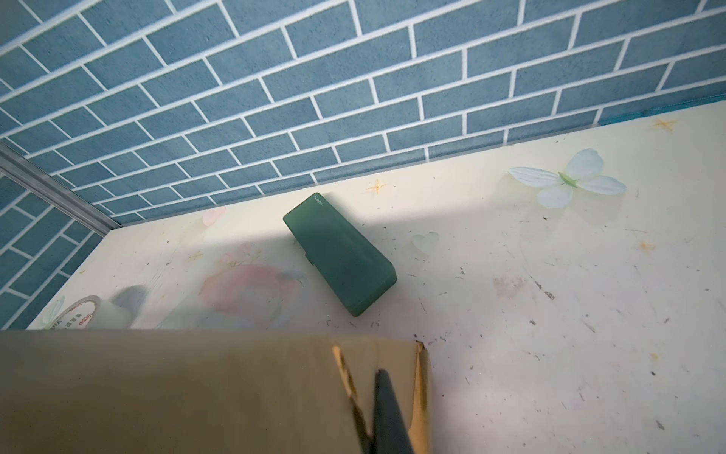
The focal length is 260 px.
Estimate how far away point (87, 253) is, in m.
0.607
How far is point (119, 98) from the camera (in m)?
0.408
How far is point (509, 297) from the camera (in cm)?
25.5
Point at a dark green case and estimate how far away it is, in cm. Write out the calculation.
Position in the image: (359, 273)
Endpoints: (317, 269), (359, 232)
Size in the image = sqrt((359 - 317)^2 + (269 - 232)^2) = 56 px
Real size ≈ 6.8 cm
Depth = focal length * real size / size in the image = 260 * 6.8 / 56 = 31.6 cm
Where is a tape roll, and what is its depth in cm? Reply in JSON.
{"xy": [104, 314], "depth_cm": 36.4}
